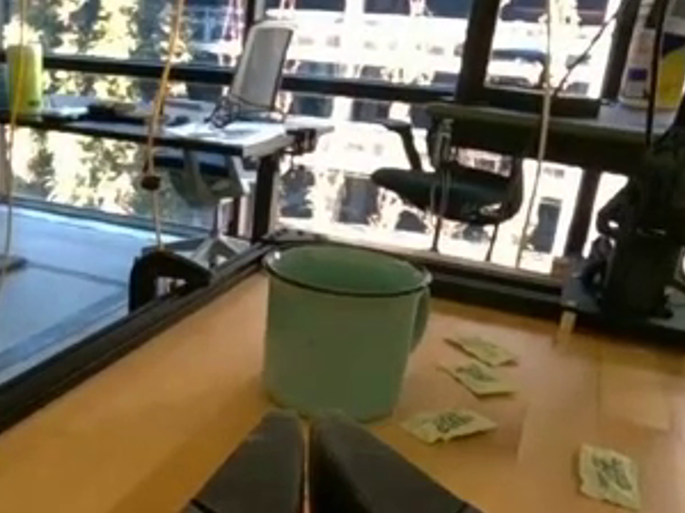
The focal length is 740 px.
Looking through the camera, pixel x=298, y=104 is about 310.6 centimeters away.
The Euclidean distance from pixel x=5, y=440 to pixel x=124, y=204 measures 304.2 centimeters.
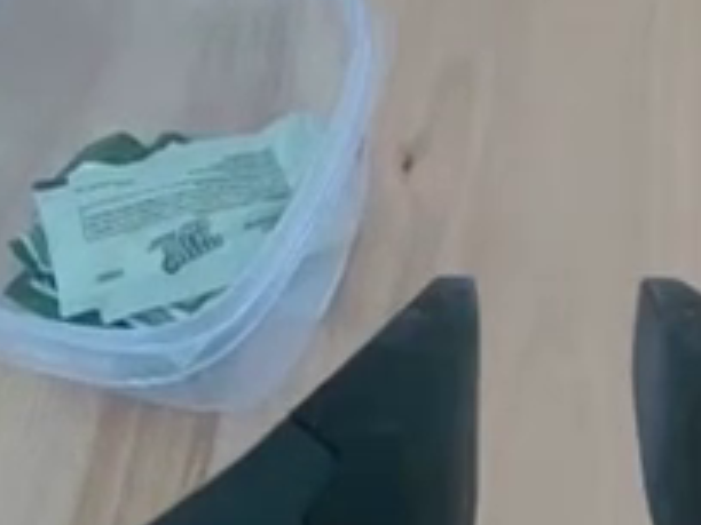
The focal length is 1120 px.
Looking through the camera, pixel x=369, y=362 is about 8.7 centimeters away.
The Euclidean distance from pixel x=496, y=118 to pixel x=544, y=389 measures 6.5 centimeters.
